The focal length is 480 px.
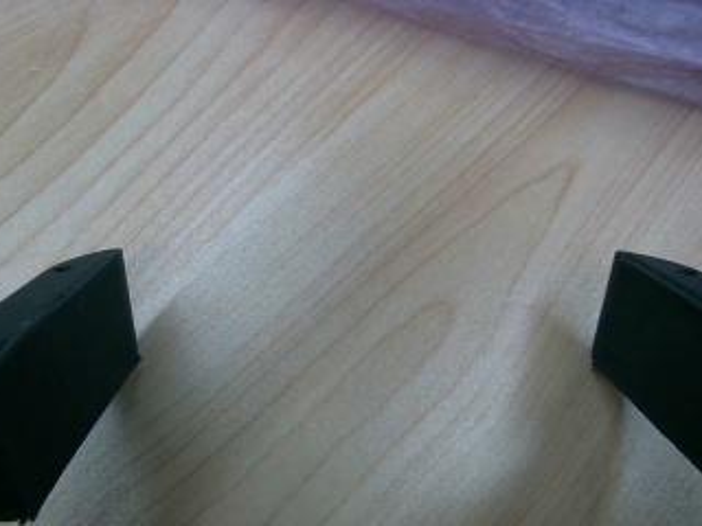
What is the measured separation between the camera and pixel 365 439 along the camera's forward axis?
0.09 meters

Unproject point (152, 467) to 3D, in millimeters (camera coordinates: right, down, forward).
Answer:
(-37, 38, 85)

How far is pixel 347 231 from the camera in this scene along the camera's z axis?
108 millimetres

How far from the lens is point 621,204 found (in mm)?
114

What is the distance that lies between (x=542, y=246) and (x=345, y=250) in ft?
0.14

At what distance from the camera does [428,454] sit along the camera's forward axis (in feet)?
0.29

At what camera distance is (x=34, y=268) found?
100 mm

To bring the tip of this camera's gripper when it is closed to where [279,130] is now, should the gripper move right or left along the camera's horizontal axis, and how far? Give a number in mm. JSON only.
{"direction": "left", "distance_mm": 22}

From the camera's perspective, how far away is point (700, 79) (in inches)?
5.06

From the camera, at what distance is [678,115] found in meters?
0.13

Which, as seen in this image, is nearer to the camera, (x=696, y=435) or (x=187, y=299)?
(x=696, y=435)

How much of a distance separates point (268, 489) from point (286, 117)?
0.281 ft

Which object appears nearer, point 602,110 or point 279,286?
point 279,286

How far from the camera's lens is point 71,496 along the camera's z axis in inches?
3.24

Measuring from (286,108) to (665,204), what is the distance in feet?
0.31

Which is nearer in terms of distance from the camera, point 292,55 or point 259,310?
point 259,310

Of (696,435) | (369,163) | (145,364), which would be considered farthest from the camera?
(369,163)

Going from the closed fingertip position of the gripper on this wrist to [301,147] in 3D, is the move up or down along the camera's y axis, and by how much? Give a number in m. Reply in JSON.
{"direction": "up", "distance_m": 0.030}

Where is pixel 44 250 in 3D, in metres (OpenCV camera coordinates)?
(-0.068, -0.003, 0.102)

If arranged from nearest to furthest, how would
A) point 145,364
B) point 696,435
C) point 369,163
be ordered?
1. point 696,435
2. point 145,364
3. point 369,163

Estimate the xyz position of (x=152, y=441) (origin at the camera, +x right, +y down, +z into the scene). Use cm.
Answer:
(-3.7, 3.4, 8.7)

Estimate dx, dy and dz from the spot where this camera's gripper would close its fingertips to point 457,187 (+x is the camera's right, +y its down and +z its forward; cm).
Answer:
(2.1, -2.0, 0.2)

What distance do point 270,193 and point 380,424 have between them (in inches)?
2.22

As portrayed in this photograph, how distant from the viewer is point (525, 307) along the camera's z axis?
0.335 feet

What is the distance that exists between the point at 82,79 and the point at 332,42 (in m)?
0.07

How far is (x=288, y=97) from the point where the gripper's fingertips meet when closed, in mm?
50

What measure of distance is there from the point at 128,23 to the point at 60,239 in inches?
2.74
